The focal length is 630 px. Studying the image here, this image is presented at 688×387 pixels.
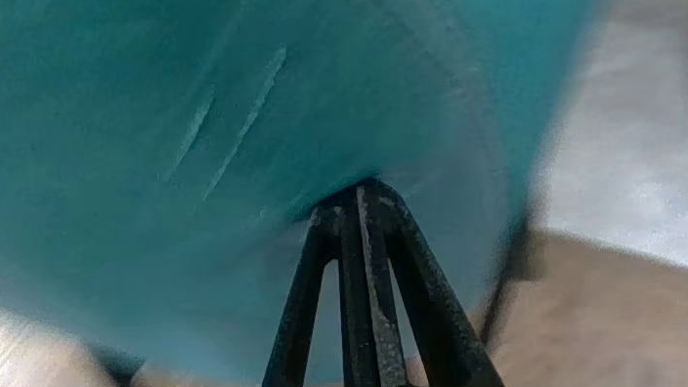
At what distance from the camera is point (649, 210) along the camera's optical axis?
90.4 cm

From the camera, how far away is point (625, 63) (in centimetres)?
106.3

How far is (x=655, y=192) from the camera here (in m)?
0.919

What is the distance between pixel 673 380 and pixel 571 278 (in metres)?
0.171

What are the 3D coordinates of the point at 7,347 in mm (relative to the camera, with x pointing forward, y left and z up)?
(901, 503, -230)

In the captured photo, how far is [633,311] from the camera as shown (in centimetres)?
82.1

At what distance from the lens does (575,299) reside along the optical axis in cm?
84.1

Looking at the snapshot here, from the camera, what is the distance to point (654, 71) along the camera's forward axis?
1.044 m

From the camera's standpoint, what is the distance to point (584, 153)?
38.31 inches

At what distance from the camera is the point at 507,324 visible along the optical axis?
83.0 cm

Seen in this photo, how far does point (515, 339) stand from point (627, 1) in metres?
0.671

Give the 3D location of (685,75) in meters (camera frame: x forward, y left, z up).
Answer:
(1.033, -0.538, 0.185)
